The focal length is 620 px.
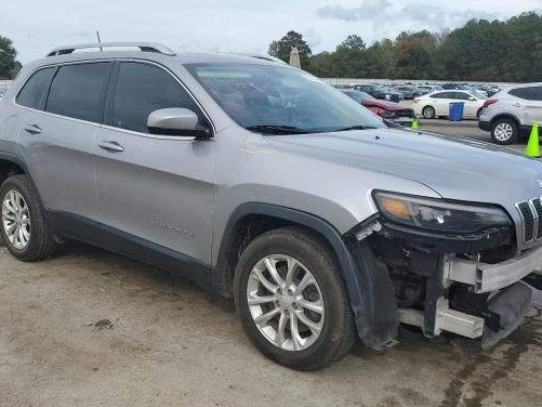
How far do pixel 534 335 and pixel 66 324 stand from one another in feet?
10.2

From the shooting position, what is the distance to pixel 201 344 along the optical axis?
3.82 meters

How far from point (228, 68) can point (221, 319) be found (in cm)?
172

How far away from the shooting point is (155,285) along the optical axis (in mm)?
4852

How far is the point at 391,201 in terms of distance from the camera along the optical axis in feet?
9.69

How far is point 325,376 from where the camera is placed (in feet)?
11.2

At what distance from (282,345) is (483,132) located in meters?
19.8

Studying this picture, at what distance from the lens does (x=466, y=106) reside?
91.2ft

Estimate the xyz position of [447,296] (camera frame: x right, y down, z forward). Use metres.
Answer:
(0.91, 0.48, 3.15)

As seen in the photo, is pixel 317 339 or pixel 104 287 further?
pixel 104 287

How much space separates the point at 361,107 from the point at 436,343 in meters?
1.96

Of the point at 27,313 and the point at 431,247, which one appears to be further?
the point at 27,313

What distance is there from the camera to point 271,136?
3.62 m

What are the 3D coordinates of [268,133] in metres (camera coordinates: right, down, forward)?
(-0.01, -0.42, 3.70)

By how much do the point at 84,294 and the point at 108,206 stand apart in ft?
2.50

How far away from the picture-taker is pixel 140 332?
3998 mm

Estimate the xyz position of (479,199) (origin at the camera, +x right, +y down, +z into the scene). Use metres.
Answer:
(1.02, -0.02, 2.96)

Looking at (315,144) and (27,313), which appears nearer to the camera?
(315,144)

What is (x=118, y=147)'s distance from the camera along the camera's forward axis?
14.0ft

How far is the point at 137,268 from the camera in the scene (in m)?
5.24

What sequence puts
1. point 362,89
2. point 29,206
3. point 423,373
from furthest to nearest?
point 362,89 > point 29,206 > point 423,373

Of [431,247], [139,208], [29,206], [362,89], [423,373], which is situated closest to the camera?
[431,247]

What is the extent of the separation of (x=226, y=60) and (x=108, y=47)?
1.00 meters
